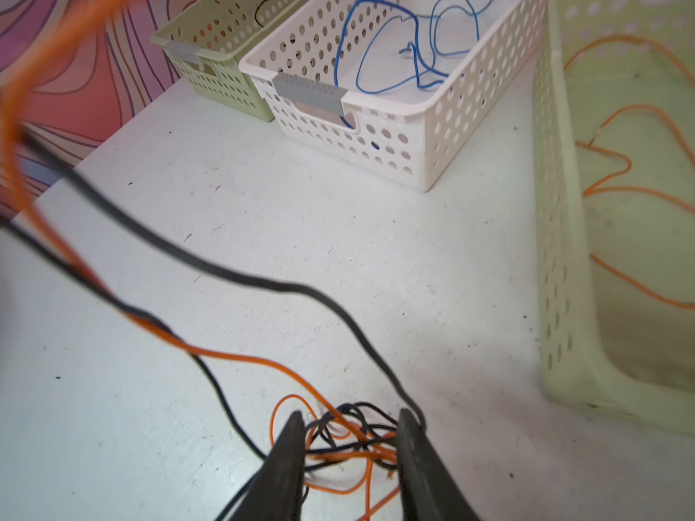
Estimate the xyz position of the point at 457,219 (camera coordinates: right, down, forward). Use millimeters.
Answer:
(86, -30, 230)

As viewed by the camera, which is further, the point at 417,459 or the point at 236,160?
the point at 236,160

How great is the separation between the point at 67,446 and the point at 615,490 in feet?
1.165

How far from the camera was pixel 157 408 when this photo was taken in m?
0.220

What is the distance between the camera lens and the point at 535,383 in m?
0.166

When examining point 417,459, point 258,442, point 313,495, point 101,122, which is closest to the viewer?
point 417,459

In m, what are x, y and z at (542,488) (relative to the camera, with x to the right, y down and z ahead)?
(0.096, 0.105, 0.145)

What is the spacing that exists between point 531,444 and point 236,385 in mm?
186

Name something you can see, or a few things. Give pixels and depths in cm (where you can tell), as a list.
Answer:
- pale green basket [559,235]
- white basket [396,135]: 21.1 cm
- orange wire [689,306]
- white table [239,203]: 30.9 cm

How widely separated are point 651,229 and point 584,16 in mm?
168

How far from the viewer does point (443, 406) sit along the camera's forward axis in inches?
6.77

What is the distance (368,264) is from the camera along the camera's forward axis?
0.760ft

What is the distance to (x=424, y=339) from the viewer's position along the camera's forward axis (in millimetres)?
193

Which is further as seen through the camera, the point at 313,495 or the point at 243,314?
the point at 243,314

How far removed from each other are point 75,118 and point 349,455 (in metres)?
0.645

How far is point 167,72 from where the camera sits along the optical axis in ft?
1.808

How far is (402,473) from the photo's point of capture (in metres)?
0.087

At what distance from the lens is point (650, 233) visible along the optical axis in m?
0.185
